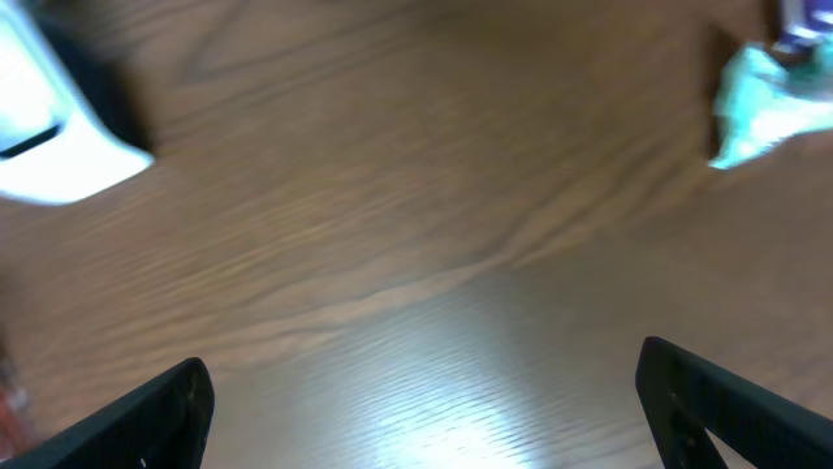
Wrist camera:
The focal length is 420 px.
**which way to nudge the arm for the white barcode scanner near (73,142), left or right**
Left

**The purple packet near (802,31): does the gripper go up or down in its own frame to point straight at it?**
Up

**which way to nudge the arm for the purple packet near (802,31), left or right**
Right

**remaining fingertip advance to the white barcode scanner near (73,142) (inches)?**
Approx. 8.3 inches

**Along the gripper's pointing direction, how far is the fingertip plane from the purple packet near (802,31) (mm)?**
Approx. 235 millimeters

